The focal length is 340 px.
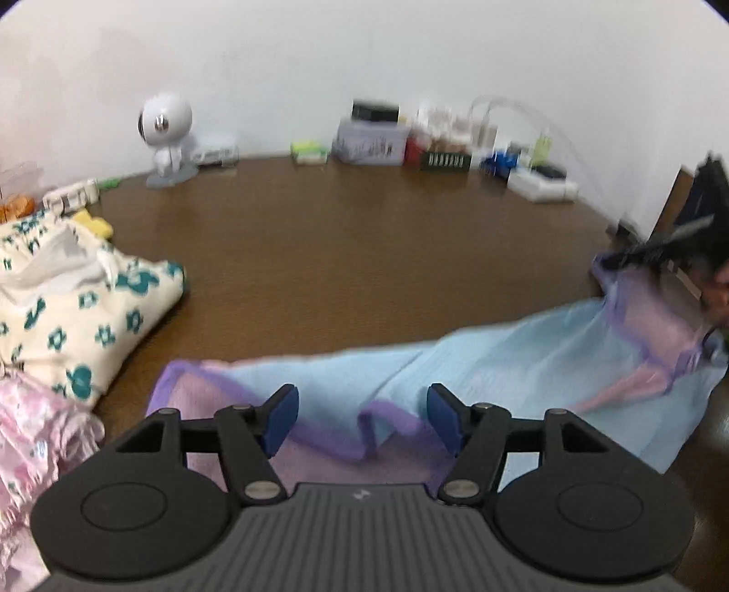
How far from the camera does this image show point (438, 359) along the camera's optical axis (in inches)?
7.87

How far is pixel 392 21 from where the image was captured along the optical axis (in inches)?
16.43

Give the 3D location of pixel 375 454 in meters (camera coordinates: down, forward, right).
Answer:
(0.072, 0.158, 0.006)

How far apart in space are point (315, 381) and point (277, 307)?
2.98 inches

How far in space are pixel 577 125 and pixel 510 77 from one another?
0.25 meters

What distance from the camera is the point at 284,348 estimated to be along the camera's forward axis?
0.21 m

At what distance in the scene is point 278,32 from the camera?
38.7 centimetres

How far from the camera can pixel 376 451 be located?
0.523ft

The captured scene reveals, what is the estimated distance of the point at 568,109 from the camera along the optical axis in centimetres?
60.1

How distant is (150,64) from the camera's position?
1.131ft

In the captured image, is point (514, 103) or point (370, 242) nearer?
point (370, 242)

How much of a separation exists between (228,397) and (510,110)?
72.2cm

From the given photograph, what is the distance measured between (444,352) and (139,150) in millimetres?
550

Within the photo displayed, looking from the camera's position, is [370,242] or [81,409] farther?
[370,242]

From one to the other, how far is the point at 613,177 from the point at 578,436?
3.522 ft

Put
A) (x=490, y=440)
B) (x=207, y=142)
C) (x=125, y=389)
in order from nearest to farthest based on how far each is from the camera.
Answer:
(x=490, y=440)
(x=125, y=389)
(x=207, y=142)

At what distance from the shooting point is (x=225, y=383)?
17.1 centimetres

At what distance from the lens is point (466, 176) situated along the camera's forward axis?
1.703 feet

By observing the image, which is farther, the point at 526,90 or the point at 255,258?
the point at 526,90

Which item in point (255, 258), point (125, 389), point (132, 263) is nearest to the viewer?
point (125, 389)

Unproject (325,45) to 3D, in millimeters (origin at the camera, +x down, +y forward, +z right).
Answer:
(-417, 424, -63)

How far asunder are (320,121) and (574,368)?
0.52 meters

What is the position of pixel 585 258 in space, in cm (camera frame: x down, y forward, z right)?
(-6.0, 35.1, 26.9)
